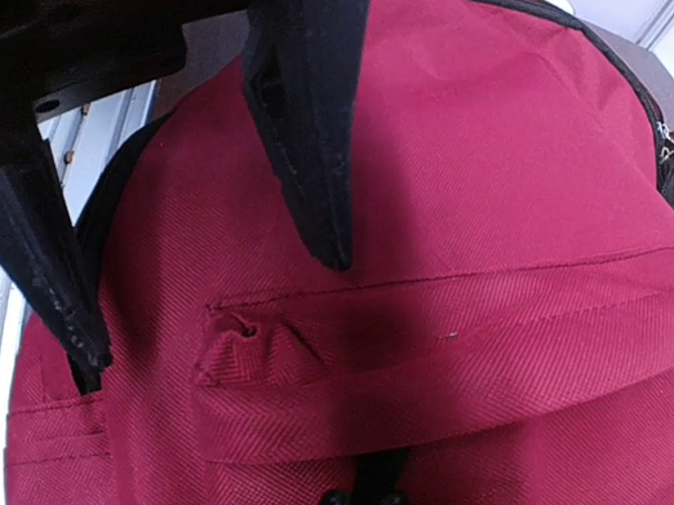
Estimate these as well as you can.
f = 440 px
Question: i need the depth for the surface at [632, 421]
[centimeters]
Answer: 10.8

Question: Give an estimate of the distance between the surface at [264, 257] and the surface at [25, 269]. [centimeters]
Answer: 7.2

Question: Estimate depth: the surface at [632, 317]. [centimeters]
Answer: 9.7

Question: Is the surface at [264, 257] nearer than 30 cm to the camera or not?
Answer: yes

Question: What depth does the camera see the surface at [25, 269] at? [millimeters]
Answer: 72

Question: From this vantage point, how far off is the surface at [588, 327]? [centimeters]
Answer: 9.5

